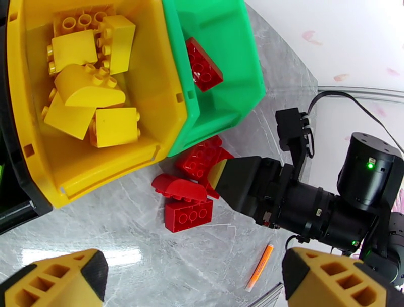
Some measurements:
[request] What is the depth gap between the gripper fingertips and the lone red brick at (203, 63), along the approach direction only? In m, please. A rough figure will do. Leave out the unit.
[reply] 0.19
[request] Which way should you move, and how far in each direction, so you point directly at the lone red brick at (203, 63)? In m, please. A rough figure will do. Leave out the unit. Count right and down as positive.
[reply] [+0.01, -0.08]
